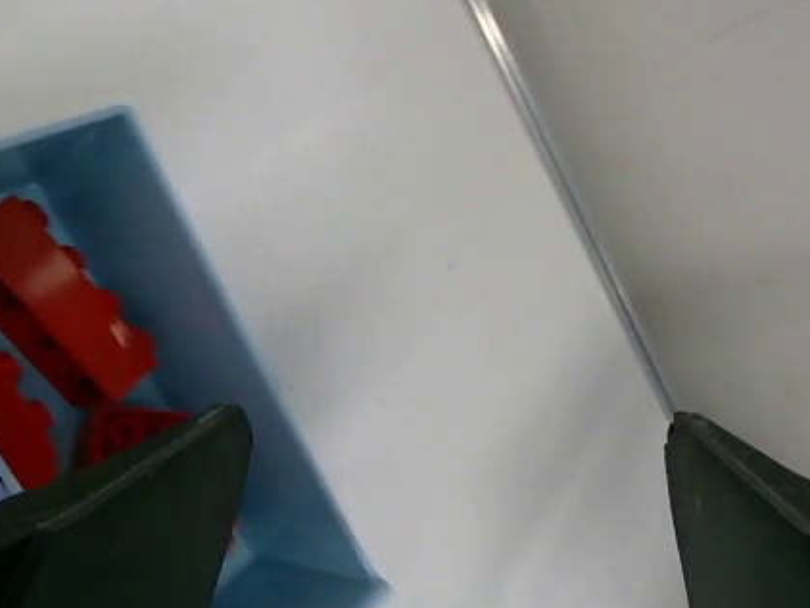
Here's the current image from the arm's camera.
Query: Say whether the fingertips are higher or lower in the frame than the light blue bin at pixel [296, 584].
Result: higher
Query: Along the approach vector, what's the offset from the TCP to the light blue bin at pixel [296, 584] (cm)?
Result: 1.9 centimetres
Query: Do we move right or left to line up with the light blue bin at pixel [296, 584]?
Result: left
